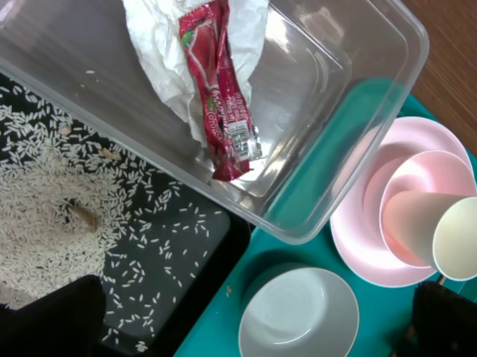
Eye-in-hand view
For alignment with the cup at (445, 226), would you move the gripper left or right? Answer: Right.
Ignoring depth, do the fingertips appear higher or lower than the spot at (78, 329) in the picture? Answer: Higher.
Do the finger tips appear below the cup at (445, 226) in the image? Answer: Yes.
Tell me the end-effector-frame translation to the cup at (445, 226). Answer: 0.159 m right / 0.085 m down / 0.159 m forward.
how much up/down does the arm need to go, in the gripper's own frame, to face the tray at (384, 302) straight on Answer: 0.226 m down.
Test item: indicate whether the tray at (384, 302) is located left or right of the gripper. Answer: Right.
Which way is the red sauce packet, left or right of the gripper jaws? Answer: Left.
